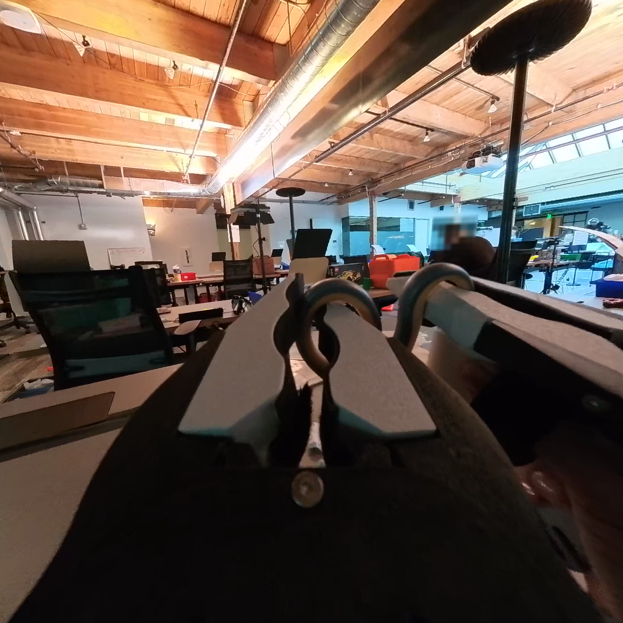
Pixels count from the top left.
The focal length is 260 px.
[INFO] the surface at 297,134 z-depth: 378.2 cm
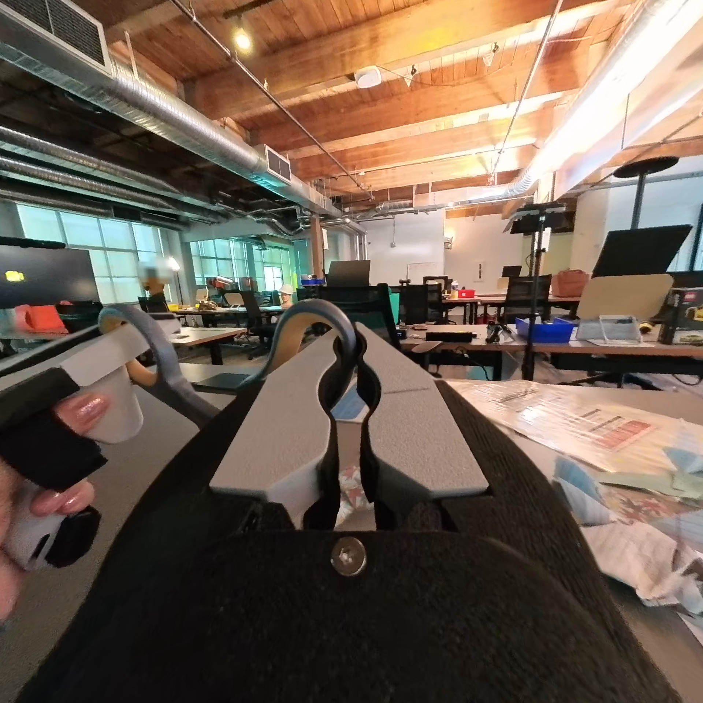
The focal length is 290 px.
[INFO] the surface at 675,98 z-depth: 263.3 cm
